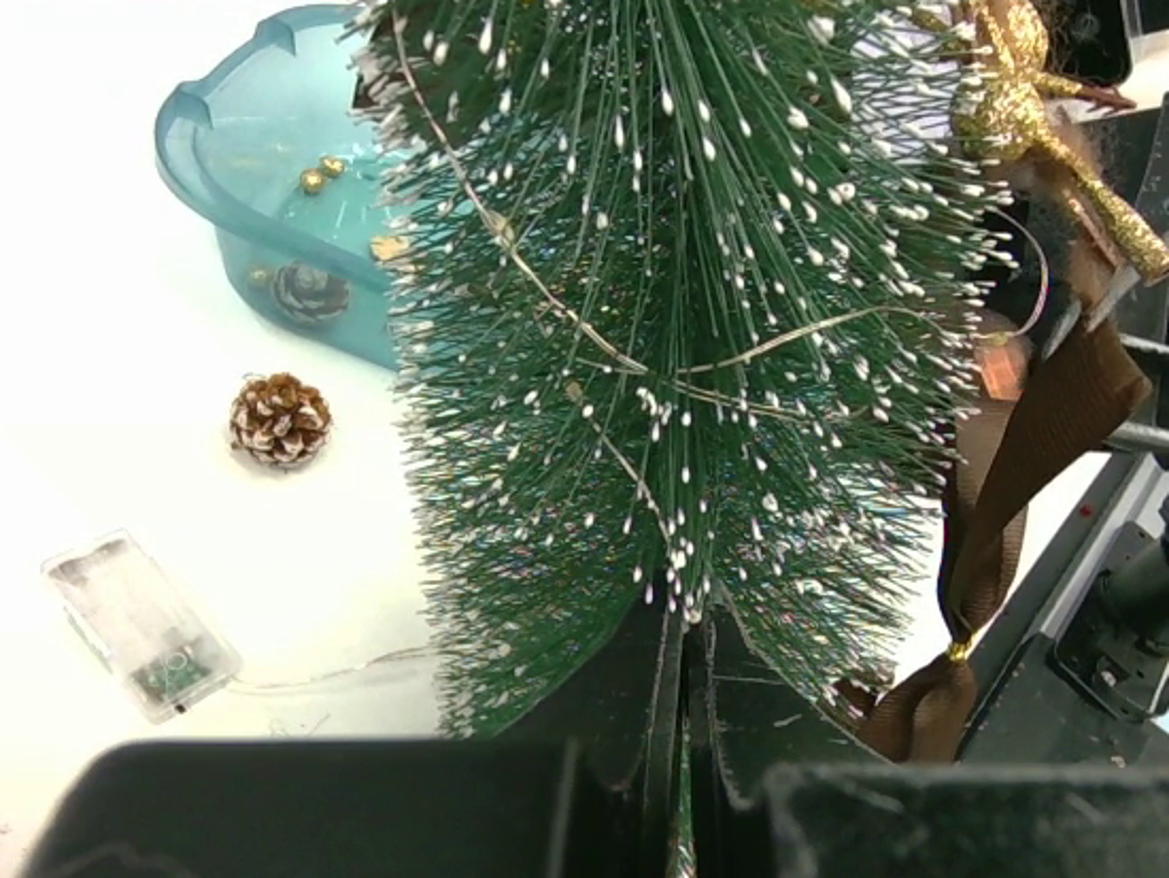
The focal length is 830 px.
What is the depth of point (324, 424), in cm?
39.2
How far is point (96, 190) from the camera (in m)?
0.455
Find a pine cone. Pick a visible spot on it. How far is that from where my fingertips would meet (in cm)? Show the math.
Where the fingertips would meet: at (683, 599), depth ≈ 14.9 cm
Pine cone: at (281, 417), depth ≈ 37.8 cm
Ahead = object depth − fingertip depth = 37.8 − 14.9 = 22.9 cm
Right of the fingertips ≈ -18.3 cm
Down from the fingertips ≈ -5.3 cm
Straight-line distance = √(ahead² + right² + down²) = √(22.9² + (-18.3)² + (-5.3)²) = 29.8 cm
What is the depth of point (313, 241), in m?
0.387
